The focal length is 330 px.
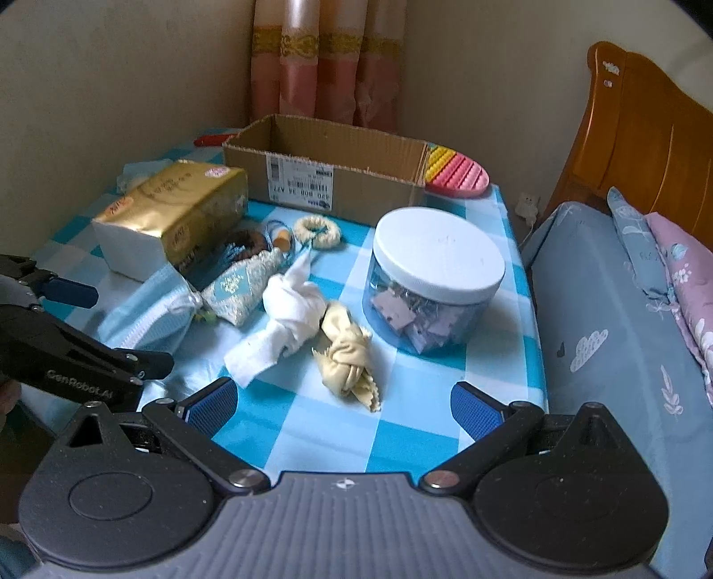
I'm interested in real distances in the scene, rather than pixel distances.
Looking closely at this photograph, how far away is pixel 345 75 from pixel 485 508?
772 mm

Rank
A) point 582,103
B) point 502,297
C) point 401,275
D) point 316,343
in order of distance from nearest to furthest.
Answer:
point 401,275 → point 316,343 → point 502,297 → point 582,103

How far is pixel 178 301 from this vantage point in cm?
20.8

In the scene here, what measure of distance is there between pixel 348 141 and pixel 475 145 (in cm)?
87.5

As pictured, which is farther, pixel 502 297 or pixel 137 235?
pixel 502 297

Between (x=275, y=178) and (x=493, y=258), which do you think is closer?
(x=493, y=258)

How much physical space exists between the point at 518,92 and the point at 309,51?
0.815 m

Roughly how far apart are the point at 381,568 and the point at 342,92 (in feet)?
2.561

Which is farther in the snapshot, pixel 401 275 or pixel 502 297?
pixel 502 297

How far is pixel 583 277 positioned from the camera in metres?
0.691

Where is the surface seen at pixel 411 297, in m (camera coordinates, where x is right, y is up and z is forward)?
(0.042, 0.005, 0.213)

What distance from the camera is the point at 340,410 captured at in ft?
0.679

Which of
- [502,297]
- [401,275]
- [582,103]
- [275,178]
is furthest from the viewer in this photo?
[582,103]

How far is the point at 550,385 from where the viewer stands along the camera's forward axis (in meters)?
0.700

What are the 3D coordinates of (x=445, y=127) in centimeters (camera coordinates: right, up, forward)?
(35.9, 65.1, 104.6)

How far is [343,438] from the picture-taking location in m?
0.193

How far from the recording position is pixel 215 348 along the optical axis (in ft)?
0.745

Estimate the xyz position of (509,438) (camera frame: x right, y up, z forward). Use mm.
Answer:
(39, -32, 69)

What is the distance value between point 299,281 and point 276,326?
0.128 feet

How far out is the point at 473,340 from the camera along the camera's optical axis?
0.263 m

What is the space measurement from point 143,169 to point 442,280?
0.403m

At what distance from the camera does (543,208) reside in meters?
1.126

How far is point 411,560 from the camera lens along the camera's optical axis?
37 mm
